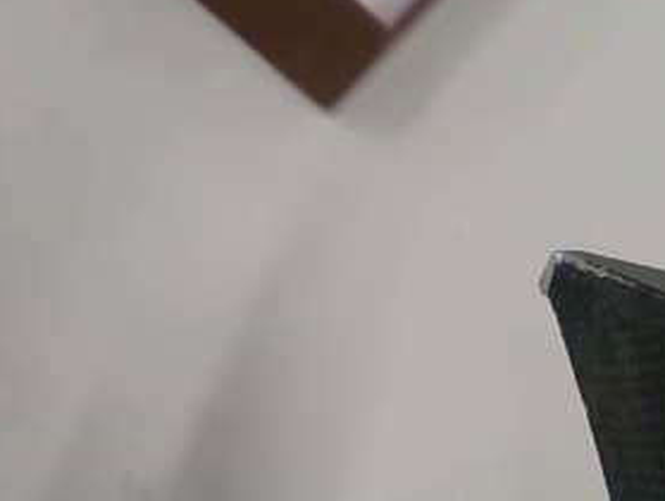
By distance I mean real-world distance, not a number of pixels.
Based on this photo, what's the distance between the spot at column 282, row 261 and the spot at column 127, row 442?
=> 0.046 m
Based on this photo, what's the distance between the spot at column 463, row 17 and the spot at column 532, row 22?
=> 0.019 m
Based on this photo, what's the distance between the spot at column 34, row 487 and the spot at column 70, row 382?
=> 0.018 m
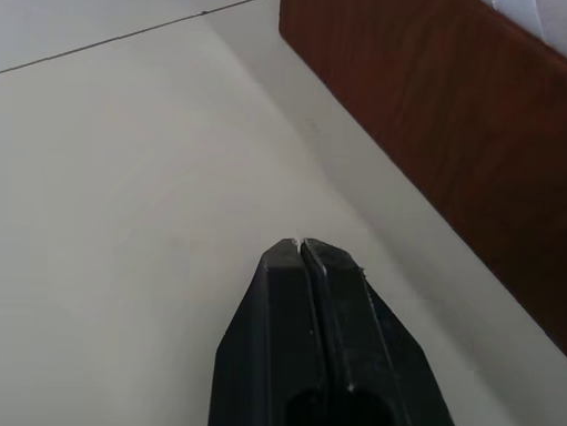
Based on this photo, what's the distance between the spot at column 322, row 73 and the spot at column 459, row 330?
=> 0.093 m
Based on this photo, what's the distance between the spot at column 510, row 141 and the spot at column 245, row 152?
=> 0.071 m
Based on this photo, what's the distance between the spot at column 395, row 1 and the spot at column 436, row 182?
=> 0.048 m
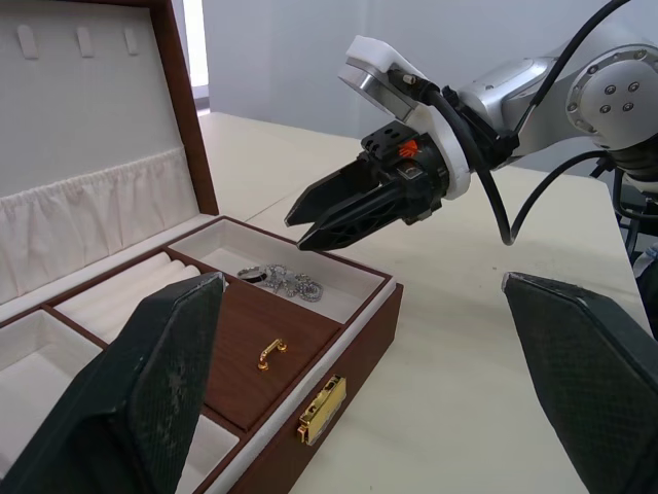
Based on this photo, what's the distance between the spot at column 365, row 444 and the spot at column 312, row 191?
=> 0.170 m
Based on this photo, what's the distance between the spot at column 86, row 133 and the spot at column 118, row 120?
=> 0.025 m
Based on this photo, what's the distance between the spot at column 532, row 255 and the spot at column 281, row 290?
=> 0.275 m
